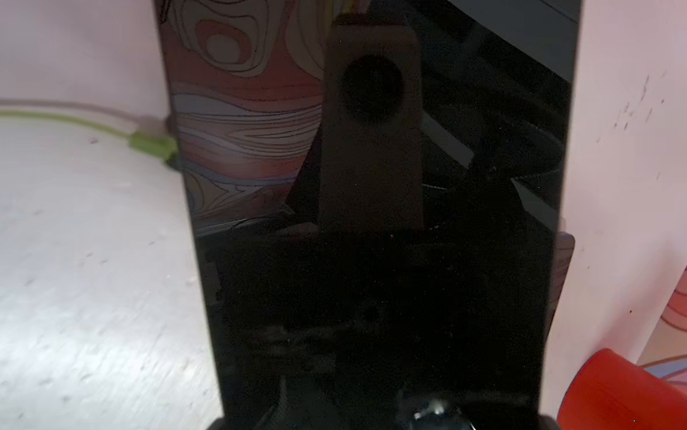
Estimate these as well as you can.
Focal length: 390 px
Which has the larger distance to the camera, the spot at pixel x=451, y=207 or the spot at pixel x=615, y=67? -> spot at pixel x=615, y=67
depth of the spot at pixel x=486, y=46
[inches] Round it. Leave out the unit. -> 3
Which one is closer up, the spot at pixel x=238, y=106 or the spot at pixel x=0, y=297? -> spot at pixel x=238, y=106
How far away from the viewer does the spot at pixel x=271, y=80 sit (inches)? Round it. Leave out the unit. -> 3
